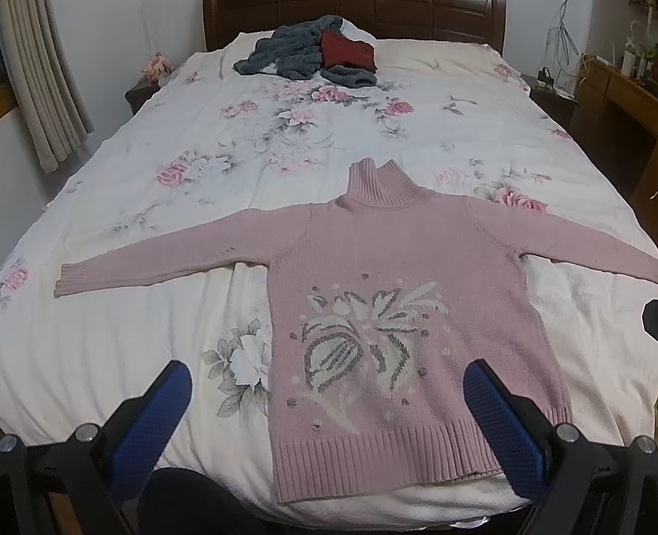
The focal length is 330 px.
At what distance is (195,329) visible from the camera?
456 millimetres

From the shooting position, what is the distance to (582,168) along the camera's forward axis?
2.536 ft

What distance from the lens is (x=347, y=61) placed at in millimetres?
1182

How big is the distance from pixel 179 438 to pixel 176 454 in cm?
2.3

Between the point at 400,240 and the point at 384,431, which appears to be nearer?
the point at 384,431

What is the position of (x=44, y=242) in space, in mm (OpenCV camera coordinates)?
(-664, -63, 561)

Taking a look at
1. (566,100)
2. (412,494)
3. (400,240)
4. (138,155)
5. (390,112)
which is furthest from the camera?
(566,100)

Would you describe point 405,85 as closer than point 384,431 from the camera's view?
No

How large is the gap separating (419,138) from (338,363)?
0.687 metres

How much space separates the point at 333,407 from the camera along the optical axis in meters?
0.387

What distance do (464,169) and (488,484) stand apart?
0.671 metres

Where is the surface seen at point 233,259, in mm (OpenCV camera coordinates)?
(-162, -14, 547)

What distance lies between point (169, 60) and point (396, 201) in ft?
6.430

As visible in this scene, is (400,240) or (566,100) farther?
(566,100)

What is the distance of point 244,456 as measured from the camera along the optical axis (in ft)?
1.147

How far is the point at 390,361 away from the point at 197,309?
0.976 ft

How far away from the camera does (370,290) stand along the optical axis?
1.677 ft

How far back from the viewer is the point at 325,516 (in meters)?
0.325

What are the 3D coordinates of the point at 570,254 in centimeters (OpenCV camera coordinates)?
(47.6, -2.8, 52.6)

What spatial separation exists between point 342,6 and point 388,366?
1.865m

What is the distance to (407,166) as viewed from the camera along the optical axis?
0.755 m

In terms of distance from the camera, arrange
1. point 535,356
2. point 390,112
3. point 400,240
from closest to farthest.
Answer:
point 535,356, point 400,240, point 390,112

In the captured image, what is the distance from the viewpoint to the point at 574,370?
0.363m
